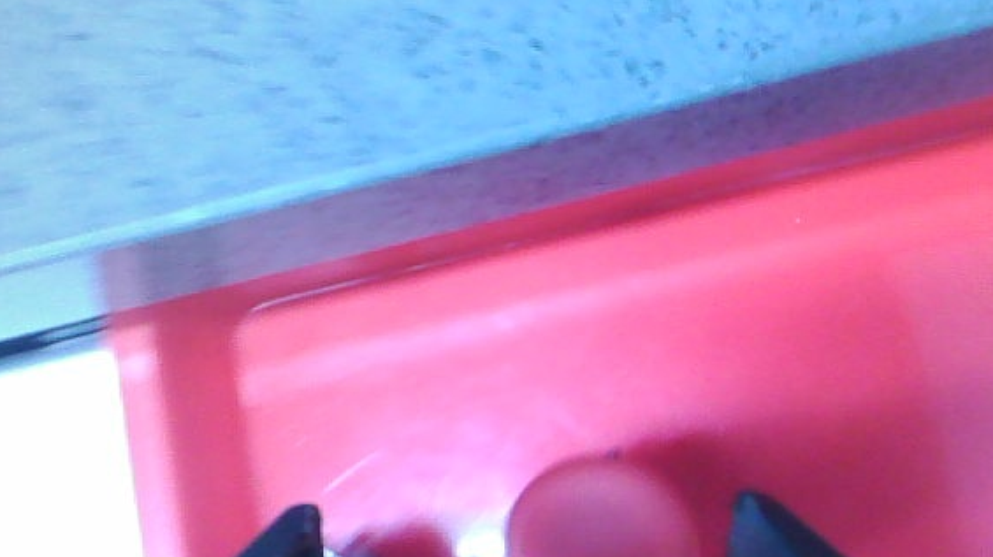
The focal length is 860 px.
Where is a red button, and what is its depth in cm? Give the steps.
Location: (600, 547)
Opposite edges: (507, 553), (702, 553)
Size in pixels = 702 - 507 = 195 px
Real size: about 3.7 cm
Depth = focal length * real size / size in pixels = 860 * 3.7 / 195 = 16.3 cm
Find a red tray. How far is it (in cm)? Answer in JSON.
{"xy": [811, 317], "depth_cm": 23.7}
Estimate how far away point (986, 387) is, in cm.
22.9
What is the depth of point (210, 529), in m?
0.232
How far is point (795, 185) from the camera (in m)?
0.241
